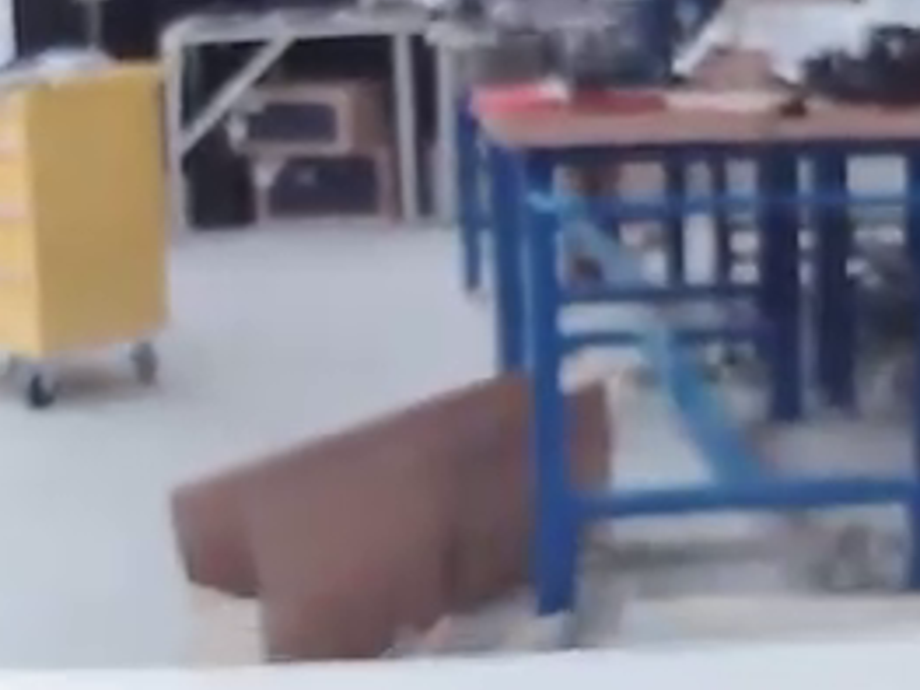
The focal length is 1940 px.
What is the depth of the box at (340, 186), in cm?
747.5
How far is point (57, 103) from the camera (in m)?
4.672
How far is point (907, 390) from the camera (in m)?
4.543
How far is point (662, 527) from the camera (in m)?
3.688
